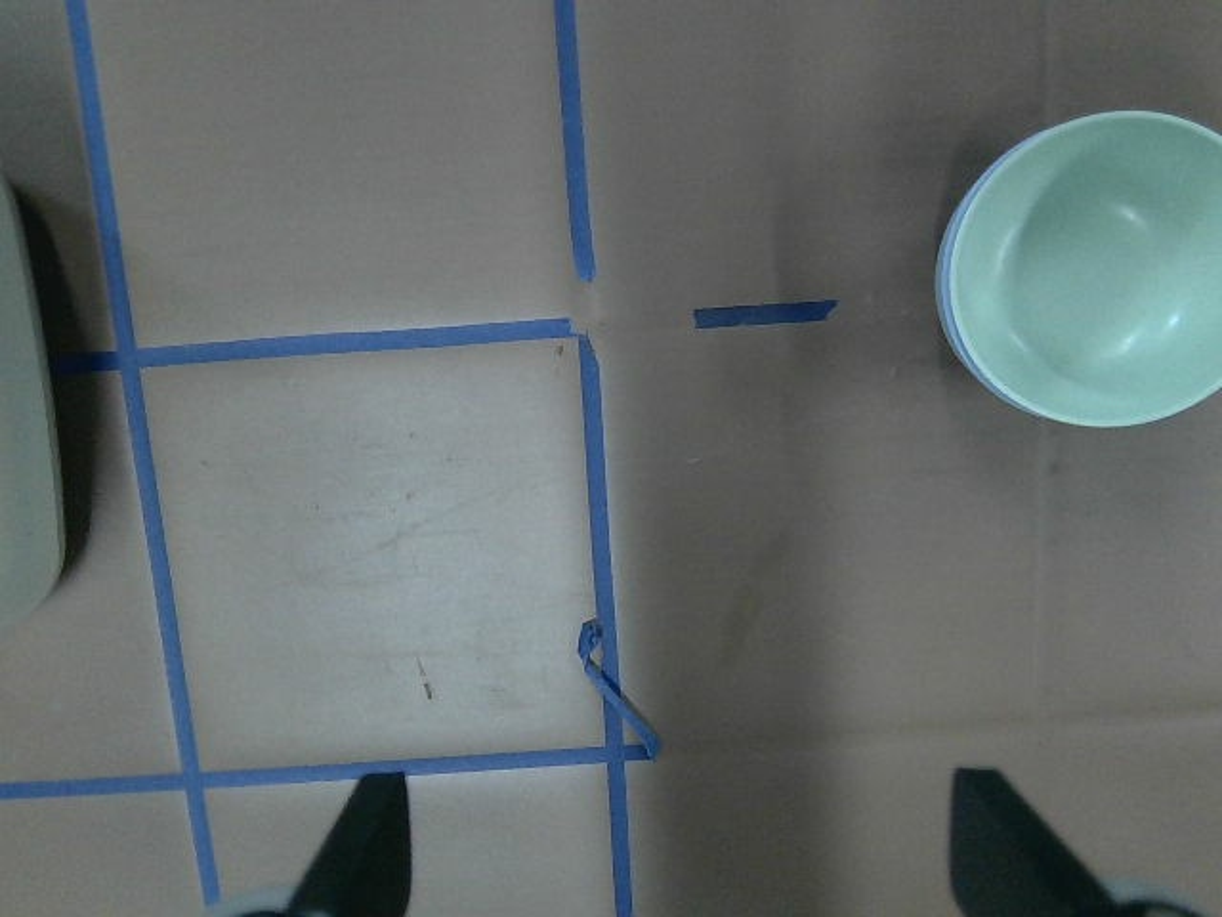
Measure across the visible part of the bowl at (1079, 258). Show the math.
Physical size ≈ 13.6 cm
Edge pixels: (1078, 119), (1078, 423)
Size in the image = 423 - 119 = 304 px
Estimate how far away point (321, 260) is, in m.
0.451
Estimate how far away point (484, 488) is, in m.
0.471
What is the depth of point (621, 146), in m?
0.443
